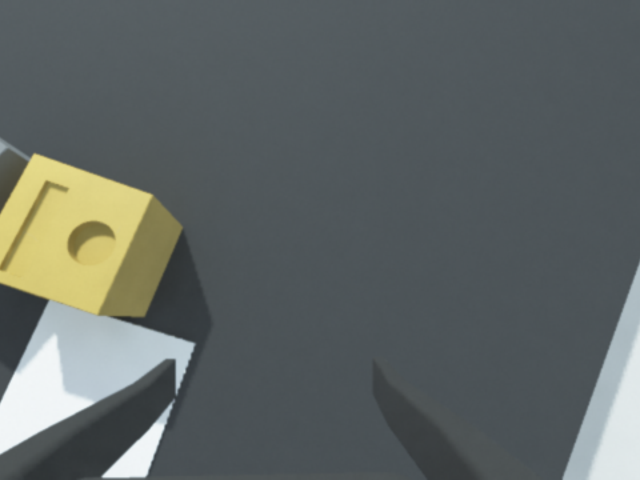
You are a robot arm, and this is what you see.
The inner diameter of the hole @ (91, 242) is 2.3 centimeters.
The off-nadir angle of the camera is 14 deg.
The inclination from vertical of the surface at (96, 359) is 90 deg.
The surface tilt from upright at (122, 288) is 0 deg.
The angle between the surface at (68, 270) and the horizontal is 0 deg.
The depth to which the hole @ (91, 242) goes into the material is 0.7 centimeters.
